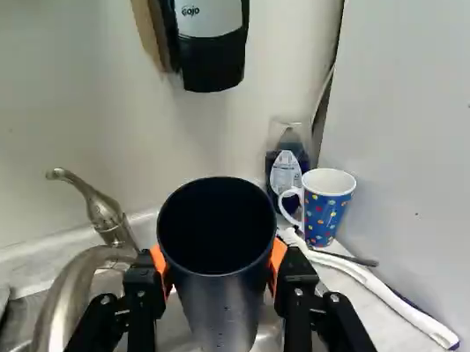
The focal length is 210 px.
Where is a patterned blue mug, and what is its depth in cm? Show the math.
Pixel: (326, 212)
Opposite edges: (301, 177), (340, 221)
Span in pixels = sqrt((340 - 301)**2 + (221 - 177)**2) = 59 px
True span ~ 10.6 cm
Distance from the camera = focal length * true span / span in pixels = 210 * 10.6 / 59 = 37.7 cm
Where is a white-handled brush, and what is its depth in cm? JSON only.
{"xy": [386, 296], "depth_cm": 31.8}
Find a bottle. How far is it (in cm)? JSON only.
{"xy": [288, 168], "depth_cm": 40.4}
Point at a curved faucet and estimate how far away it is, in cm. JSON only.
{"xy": [70, 303], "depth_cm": 17.4}
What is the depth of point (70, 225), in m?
0.420
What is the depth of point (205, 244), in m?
0.155
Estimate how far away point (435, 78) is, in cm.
22.1
